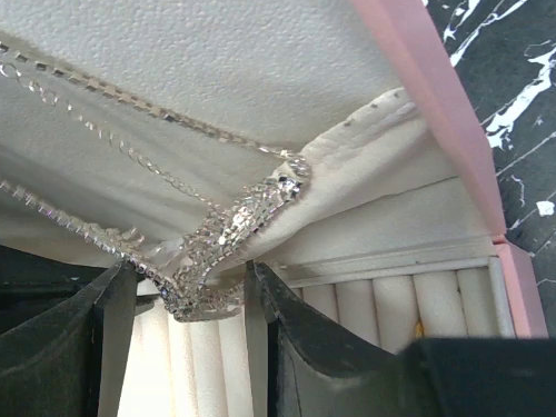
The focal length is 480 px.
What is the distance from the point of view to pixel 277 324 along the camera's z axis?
3.63 inches

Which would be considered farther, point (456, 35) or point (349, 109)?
point (456, 35)

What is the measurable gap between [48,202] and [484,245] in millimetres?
134

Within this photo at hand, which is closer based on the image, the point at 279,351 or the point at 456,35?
the point at 279,351

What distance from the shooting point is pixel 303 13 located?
9.1 centimetres

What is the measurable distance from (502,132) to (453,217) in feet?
0.306

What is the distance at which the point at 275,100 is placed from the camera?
11.2 centimetres

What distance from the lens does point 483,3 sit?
0.757 feet

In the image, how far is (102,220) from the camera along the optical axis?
0.526ft

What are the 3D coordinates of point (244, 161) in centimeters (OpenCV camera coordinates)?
(-1.0, -1.3, 13.1)

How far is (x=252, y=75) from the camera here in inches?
4.11

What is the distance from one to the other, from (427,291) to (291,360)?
9.9cm

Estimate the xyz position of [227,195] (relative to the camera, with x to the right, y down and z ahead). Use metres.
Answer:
(-0.016, -0.004, 0.144)

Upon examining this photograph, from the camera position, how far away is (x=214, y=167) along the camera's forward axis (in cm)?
13.3

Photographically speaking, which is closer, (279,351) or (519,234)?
(279,351)

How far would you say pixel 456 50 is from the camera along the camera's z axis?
0.767 feet
